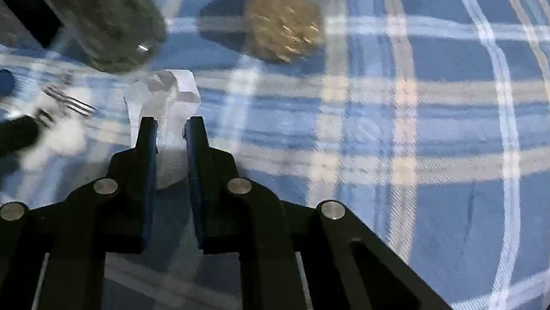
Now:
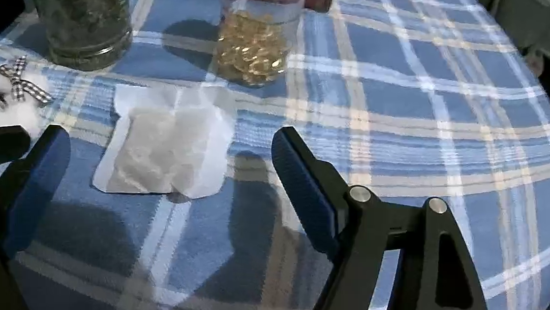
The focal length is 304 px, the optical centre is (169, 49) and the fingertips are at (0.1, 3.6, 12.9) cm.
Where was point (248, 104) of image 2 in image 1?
[283, 88]
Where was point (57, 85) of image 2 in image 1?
[100, 93]
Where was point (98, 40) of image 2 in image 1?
[130, 44]
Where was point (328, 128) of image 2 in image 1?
[370, 106]
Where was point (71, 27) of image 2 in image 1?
[102, 37]
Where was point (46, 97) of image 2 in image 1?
[89, 110]
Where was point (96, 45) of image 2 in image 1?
[129, 48]
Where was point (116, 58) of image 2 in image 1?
[154, 54]
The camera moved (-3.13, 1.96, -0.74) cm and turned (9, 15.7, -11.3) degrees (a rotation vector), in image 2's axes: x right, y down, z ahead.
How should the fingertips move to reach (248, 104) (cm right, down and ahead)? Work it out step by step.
Same point in image 1: (283, 88)
Lens distortion: small
With the camera's turn undone = (283, 88) rotated by (-9, -15.7, 11.3) degrees = (184, 148)
Parallax in x = 184 - 248 = -64 px
Pixels from centre = 184 - 169 = 15 px
Depth = (focal length * move right - pixels from centre * move ahead) / parallax = (304 * (-3.13) - 15 * (-0.74)) / (-64) = (-951.52 - (-11.1)) / (-64) = -940.42 / (-64) = 14.7 cm
Right of the camera ≈ 4.0 cm
Down from the camera ≈ 2.8 cm
Offset = (right, down, depth) - fingertips = (4.0, 2.8, 14.7) - (0.1, 3.6, 12.9) = (3.9, -0.8, 1.8) cm
Between the fingers? no
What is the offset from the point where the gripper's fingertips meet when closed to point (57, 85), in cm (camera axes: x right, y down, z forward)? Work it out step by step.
Same point in image 1: (100, 93)
Lens distortion: small
With the camera's turn undone = (100, 93) rotated by (-9, -15.7, 11.3) degrees = (-14, 126)
Parallax in x = -14 - 57 = -71 px
Pixels from centre = -14 - 169 = -183 px
Depth = (focal length * move right - pixels from centre * move ahead) / parallax = (304 * (-3.13) - (-183) * (-0.74)) / (-71) = (-951.52 - 135.42) / (-71) = -1086.94 / (-71) = 15.3 cm
Right of the camera ≈ -6.0 cm
Down from the camera ≈ 1.9 cm
Offset = (right, down, depth) - fingertips = (-6.0, 1.9, 15.3) - (0.1, 3.6, 12.9) = (-6.1, -1.7, 2.4) cm
Between the fingers? no
